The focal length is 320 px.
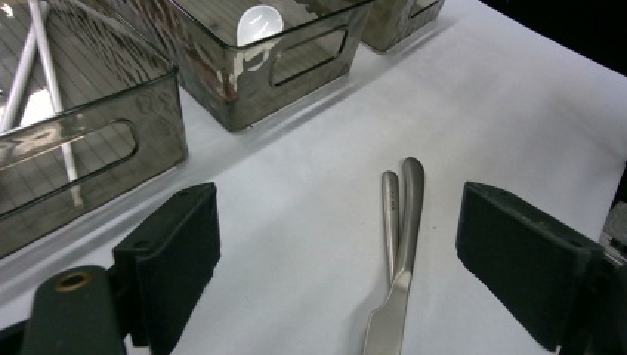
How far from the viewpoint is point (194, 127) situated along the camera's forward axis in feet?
0.82

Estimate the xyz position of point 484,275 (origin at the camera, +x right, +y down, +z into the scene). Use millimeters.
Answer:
(47, 27, 88)

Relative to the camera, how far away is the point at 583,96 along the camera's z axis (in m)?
0.39

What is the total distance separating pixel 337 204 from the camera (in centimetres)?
23.5

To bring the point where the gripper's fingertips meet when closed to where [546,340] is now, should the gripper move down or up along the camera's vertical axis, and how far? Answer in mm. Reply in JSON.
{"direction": "down", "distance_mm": 29}

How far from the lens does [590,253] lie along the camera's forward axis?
2.43 inches

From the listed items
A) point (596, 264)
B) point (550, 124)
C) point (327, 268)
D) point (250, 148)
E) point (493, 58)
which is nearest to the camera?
point (596, 264)

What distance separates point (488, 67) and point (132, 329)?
43.9 cm

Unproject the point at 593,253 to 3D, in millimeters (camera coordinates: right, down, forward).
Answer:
(54, 15, 62)

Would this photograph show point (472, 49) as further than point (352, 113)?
Yes

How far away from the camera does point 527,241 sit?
0.239 feet

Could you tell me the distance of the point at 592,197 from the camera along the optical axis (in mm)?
290

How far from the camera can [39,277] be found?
0.563ft

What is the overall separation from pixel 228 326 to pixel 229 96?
0.15 meters

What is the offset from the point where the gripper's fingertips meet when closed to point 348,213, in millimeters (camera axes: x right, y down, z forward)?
(16, 18, 119)

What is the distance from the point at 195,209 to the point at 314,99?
229mm

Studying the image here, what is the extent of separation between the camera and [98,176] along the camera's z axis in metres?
0.18

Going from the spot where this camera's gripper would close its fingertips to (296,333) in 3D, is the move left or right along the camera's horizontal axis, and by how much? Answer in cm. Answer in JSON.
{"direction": "left", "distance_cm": 1.9}

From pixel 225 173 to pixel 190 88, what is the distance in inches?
3.33

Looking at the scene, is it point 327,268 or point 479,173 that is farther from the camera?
point 479,173

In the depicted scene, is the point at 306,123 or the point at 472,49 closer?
the point at 306,123

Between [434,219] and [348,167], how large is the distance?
0.250ft

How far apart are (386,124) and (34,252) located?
267mm

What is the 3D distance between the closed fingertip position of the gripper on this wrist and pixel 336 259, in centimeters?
10.7

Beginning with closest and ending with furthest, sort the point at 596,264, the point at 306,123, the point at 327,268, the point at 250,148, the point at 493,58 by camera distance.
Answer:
1. the point at 596,264
2. the point at 327,268
3. the point at 250,148
4. the point at 306,123
5. the point at 493,58

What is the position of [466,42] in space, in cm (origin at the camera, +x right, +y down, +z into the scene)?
(19.8, -17.6, 41.2)

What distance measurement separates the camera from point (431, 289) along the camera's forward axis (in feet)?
0.69
